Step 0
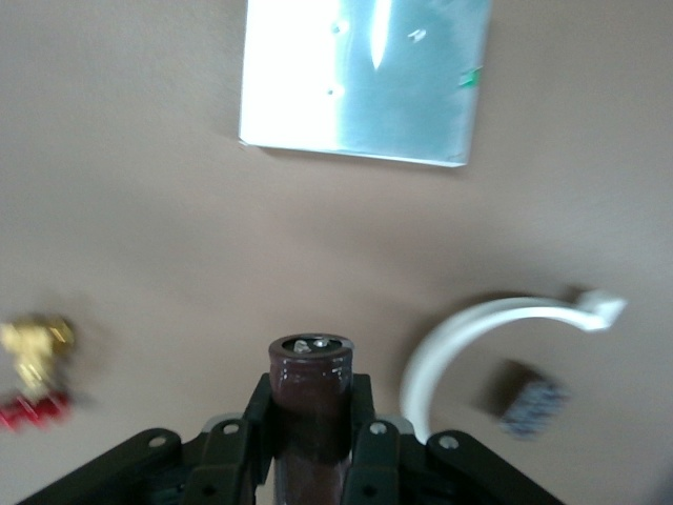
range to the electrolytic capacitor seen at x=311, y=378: 12.7 centimeters.
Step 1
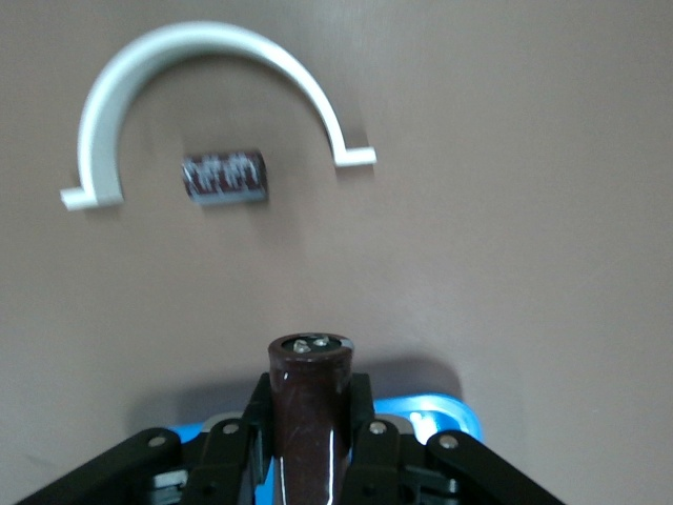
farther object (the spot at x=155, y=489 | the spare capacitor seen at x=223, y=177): The spare capacitor seen at x=223, y=177.
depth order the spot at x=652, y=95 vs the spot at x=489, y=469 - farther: The spot at x=652, y=95.
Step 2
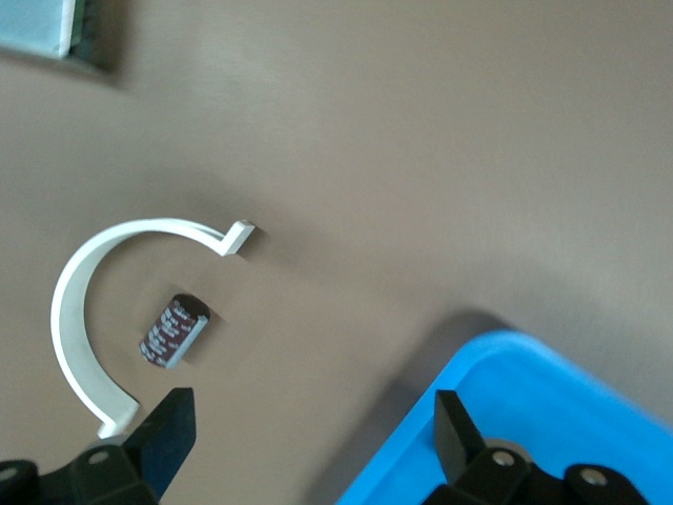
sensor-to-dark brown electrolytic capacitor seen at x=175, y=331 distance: 27.7 centimeters.
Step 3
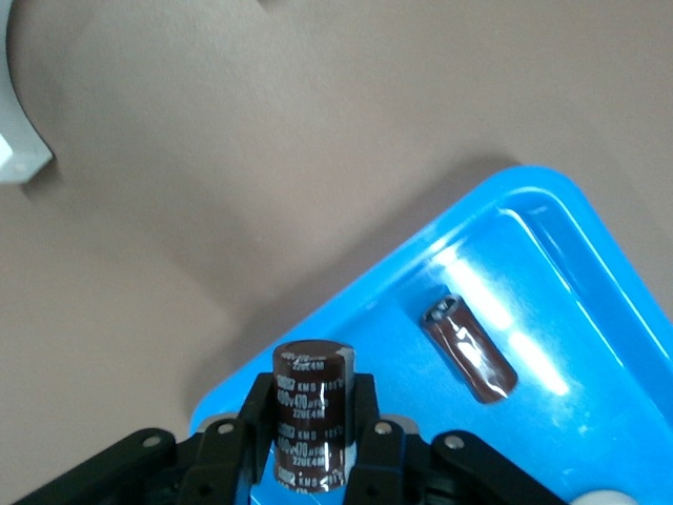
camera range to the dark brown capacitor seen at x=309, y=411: 13.5 centimeters.
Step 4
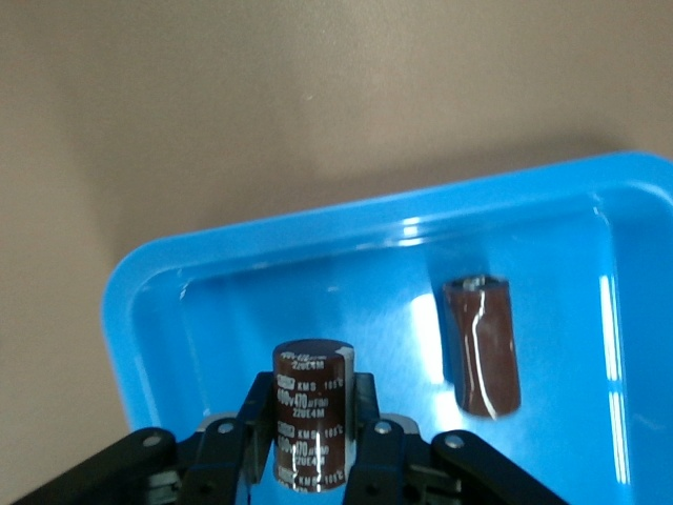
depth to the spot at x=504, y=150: 19.3 centimeters.
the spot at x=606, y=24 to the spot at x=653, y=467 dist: 21.7 centimeters.
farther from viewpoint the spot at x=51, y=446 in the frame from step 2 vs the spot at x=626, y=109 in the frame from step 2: The spot at x=51, y=446 in the frame from step 2.
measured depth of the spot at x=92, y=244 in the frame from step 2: 27.7 centimeters.
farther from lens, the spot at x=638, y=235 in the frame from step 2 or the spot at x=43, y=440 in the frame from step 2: The spot at x=43, y=440 in the frame from step 2.
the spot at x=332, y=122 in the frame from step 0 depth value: 23.4 centimeters.
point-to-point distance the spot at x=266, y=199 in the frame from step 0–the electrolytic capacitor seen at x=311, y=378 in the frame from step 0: 17.9 centimeters.
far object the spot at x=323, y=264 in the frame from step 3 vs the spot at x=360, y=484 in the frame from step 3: The spot at x=323, y=264 in the frame from step 3.
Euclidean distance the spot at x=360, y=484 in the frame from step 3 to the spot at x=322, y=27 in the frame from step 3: 22.8 centimeters.
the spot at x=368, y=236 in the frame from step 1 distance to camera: 28.3 centimeters.
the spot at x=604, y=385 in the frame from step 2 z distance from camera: 28.7 centimeters.
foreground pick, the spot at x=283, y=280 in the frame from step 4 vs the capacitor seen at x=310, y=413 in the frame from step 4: The capacitor seen at x=310, y=413 in the frame from step 4.
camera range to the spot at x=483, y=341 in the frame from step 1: 30.1 centimeters.
